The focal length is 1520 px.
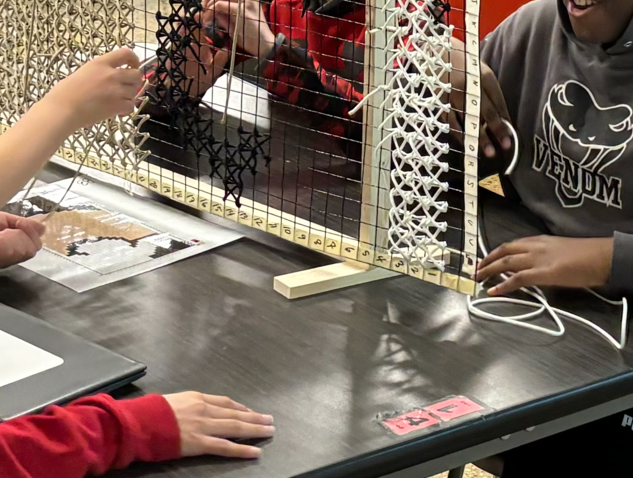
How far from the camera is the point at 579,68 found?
5.83 feet

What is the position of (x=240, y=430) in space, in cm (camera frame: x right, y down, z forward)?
(-7, 17, 133)

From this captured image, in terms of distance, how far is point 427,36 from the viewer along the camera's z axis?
154cm

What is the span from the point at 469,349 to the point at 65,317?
41 cm

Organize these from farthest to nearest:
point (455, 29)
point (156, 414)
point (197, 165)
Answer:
point (197, 165)
point (455, 29)
point (156, 414)

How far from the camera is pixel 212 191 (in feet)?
6.01

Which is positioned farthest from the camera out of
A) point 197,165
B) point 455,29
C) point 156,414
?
point 197,165

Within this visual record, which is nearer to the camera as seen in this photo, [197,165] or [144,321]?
[144,321]

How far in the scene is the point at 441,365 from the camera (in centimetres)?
150

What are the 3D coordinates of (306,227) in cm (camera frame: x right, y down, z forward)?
(-1, -1, 173)

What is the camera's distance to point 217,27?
178cm

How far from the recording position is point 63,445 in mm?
1226

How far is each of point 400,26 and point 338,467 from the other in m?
0.48

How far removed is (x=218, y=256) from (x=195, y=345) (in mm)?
235

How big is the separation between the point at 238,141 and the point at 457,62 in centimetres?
36

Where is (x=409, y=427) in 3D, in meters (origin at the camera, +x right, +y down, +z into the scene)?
(0.08, 0.17, 1.37)

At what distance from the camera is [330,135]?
1.64 meters

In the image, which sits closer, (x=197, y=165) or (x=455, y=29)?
(x=455, y=29)

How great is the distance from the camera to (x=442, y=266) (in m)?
1.63

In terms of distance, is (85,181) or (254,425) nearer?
(254,425)

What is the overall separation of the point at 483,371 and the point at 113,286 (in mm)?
417

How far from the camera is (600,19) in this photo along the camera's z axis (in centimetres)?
170

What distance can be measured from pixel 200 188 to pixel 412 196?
34 centimetres
